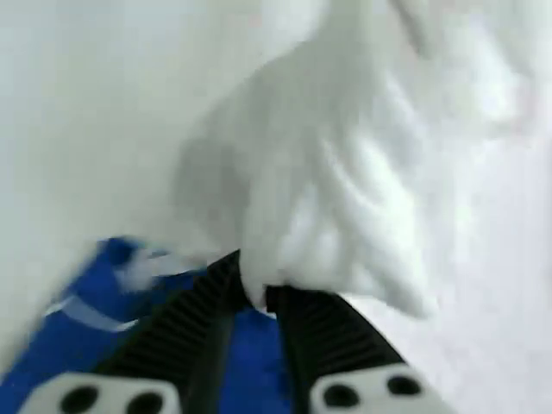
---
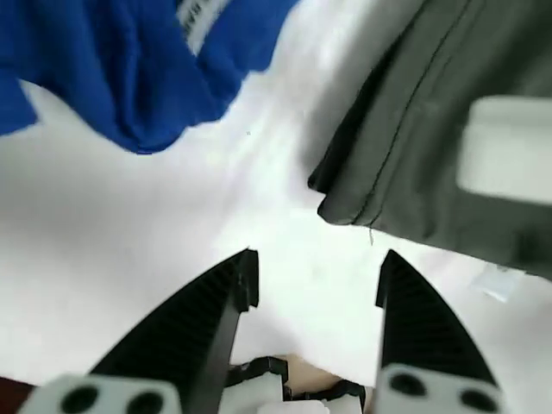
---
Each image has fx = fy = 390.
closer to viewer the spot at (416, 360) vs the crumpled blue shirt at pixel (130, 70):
The spot at (416, 360)
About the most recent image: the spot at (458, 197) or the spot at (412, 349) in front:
The spot at (412, 349)
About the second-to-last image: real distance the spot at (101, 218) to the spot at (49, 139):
0.059m
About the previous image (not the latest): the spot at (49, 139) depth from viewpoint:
0.230m
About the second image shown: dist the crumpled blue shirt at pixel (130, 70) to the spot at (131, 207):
0.073m
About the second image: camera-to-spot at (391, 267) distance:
0.121m
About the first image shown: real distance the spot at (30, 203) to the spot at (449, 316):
0.242m
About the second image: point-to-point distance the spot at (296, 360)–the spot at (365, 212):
0.123m
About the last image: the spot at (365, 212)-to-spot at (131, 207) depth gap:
0.024m
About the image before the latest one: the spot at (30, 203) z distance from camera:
0.233m
